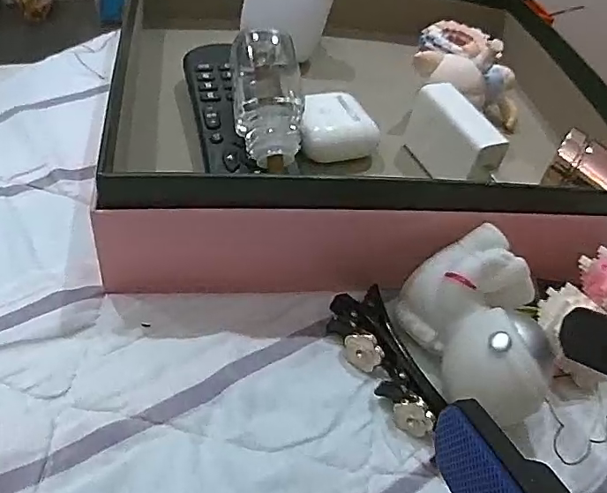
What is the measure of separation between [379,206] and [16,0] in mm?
1137

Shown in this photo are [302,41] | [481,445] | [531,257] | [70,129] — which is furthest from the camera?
[302,41]

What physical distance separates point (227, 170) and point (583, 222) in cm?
15.9

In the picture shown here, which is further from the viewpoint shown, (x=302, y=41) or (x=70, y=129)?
(x=302, y=41)

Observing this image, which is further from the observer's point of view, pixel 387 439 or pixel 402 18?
pixel 402 18

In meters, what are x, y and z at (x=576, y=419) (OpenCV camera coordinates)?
(0.118, 0.071, 0.202)

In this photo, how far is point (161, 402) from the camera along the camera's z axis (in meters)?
0.175

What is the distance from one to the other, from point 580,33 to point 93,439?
1.545m

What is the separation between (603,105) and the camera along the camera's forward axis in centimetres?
29.1

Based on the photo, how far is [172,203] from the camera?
17.4 cm

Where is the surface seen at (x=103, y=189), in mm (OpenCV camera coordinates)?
(-64, -19, 166)

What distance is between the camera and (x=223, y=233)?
18.6 cm

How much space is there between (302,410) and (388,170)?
13.9 centimetres

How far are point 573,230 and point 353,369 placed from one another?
0.113m

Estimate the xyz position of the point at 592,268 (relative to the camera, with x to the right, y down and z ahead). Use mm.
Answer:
(117, 9, 197)

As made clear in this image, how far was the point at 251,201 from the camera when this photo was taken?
0.180m

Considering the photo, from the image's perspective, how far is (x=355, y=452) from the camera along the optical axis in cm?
17.8

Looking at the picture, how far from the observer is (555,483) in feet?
0.268

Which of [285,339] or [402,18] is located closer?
[285,339]

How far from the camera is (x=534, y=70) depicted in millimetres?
355

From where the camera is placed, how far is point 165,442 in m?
0.166

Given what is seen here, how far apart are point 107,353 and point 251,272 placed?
0.061m

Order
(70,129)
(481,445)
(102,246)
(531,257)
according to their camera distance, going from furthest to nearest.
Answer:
(70,129), (531,257), (102,246), (481,445)
